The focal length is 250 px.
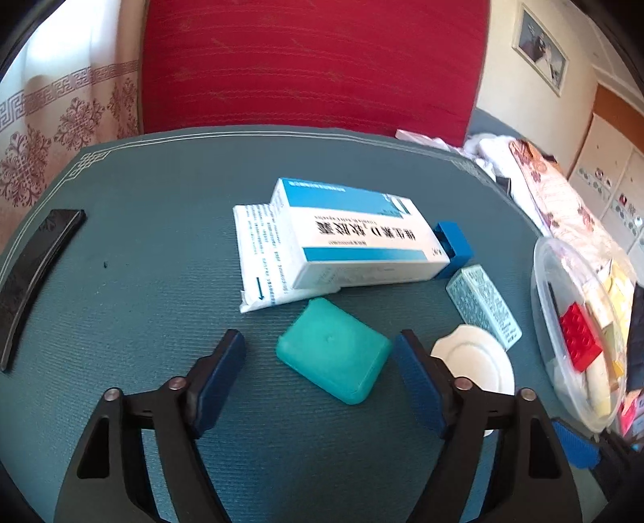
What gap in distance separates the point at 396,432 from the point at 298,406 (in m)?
0.051

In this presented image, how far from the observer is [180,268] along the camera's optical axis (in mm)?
142

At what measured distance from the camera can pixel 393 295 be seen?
0.156 m

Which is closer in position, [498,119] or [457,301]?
[457,301]

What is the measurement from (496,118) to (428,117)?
995 millimetres

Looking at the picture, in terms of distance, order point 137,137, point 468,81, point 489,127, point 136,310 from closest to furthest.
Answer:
1. point 136,310
2. point 137,137
3. point 468,81
4. point 489,127

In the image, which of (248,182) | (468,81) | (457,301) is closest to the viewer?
(457,301)

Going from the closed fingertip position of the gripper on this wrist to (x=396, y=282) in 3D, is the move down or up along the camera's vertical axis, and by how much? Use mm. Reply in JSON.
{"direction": "up", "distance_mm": 27}

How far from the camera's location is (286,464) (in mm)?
84

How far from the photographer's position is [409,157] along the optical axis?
33.9cm

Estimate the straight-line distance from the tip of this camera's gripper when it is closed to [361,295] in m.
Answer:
0.039

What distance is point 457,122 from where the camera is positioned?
1.103 meters

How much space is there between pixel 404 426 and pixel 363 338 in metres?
0.052

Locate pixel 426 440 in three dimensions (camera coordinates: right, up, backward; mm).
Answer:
(56, -88, -97)

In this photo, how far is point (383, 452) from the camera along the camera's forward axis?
92 millimetres

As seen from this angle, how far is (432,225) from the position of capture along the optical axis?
221 mm

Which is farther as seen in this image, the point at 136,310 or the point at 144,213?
the point at 144,213

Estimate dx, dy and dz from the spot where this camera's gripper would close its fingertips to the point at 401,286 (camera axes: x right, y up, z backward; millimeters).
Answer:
(57, 24, -31)

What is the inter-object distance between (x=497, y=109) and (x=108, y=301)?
2.356 metres

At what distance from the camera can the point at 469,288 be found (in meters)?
0.145

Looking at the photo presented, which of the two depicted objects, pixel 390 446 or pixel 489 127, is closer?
pixel 390 446

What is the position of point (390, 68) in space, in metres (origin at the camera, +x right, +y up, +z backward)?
(0.331, 0.917, -0.823)

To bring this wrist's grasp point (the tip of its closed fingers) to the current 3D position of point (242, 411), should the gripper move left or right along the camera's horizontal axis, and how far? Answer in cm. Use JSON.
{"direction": "left", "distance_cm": 3.4}

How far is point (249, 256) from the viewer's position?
13.6 centimetres

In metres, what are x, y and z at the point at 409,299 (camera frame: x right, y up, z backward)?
(0.061, -0.020, -0.156)

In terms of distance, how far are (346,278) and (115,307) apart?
141mm

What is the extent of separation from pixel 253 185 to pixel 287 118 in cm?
86.9
